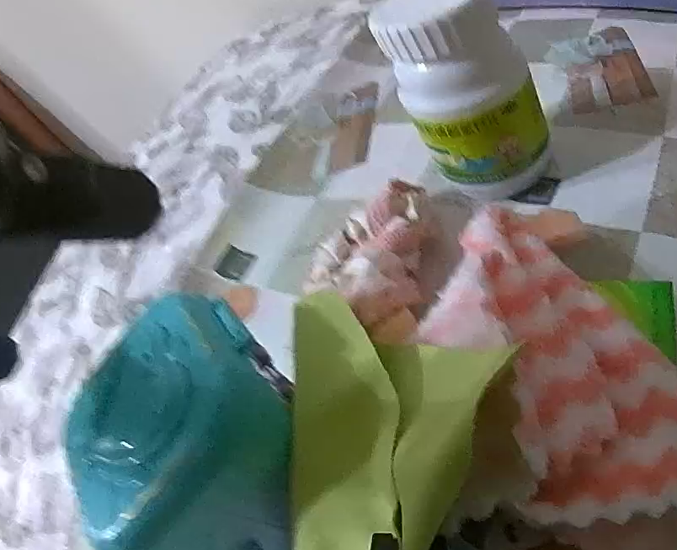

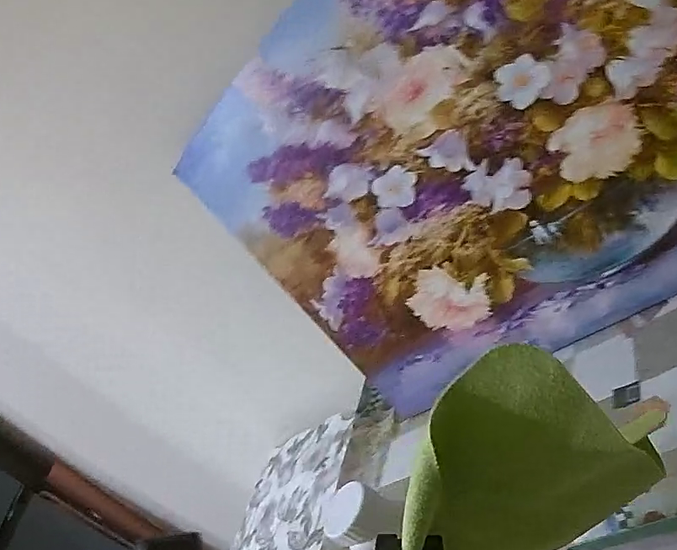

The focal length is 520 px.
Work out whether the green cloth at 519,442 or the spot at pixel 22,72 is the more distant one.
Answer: the spot at pixel 22,72
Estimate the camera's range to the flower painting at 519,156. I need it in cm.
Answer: around 38.5 cm
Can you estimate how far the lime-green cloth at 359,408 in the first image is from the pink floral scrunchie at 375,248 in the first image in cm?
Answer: around 9.4 cm
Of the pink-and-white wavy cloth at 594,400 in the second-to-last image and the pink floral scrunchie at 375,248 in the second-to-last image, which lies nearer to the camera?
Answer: the pink-and-white wavy cloth
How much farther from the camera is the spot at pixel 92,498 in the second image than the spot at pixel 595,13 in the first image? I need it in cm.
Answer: 104.6 cm
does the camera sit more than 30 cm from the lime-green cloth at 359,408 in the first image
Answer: no
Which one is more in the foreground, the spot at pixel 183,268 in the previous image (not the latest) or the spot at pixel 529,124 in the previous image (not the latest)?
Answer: the spot at pixel 529,124 in the previous image (not the latest)
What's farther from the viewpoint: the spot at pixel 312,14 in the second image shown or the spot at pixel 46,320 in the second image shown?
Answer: the spot at pixel 46,320 in the second image shown
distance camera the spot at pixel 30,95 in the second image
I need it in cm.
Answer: around 58.2 cm
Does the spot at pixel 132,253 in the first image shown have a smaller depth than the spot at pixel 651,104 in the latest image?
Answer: no
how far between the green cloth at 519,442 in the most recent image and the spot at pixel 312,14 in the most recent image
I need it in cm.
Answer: around 39.7 cm
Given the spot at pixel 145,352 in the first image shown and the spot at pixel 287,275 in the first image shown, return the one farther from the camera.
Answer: the spot at pixel 287,275 in the first image shown
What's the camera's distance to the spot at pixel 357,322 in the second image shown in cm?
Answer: around 53.9 cm
